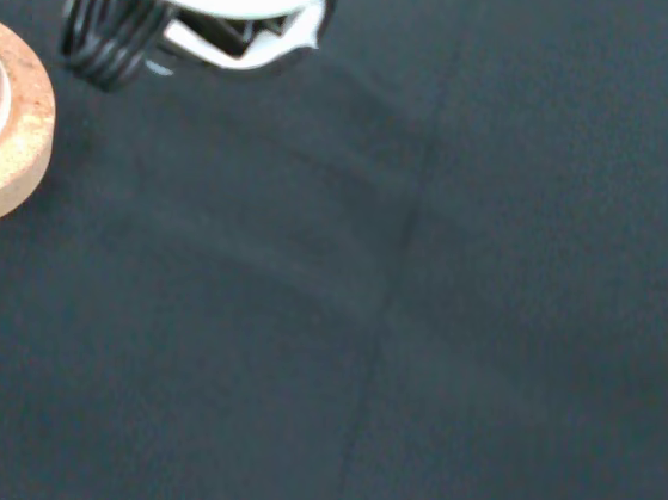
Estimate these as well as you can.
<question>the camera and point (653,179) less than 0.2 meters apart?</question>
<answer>no</answer>
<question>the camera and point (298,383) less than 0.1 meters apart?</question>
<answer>no</answer>
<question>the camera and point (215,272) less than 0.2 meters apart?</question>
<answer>no</answer>
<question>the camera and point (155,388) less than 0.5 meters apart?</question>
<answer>yes</answer>
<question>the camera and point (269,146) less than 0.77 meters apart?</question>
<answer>yes</answer>
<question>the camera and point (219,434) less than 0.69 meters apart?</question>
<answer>yes</answer>
